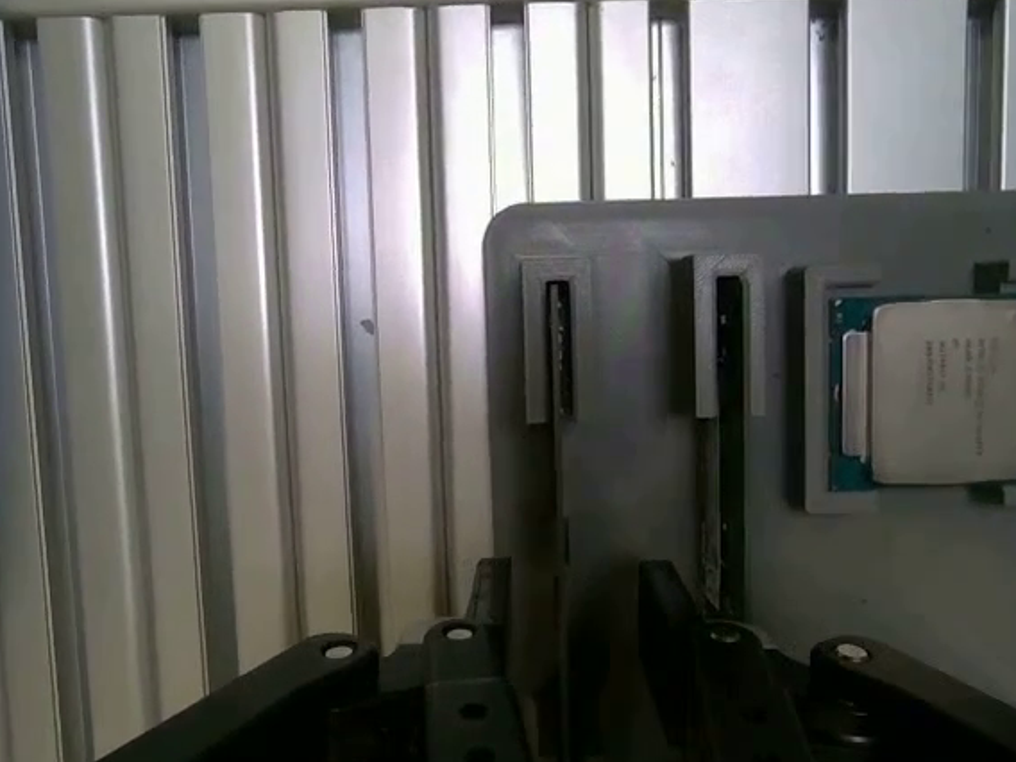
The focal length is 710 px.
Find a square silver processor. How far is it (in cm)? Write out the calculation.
Pixel: (950, 360)
Edge pixels: (952, 299), (952, 483)
Span in pixels = 483 − 299 = 184 px
Actual span ≈ 4.2 cm
Depth = focal length × actual span / span in pixels = 710 × 4.2 / 184 = 16.2 cm
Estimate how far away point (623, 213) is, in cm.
17.0
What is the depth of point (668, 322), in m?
0.171
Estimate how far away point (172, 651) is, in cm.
18.6
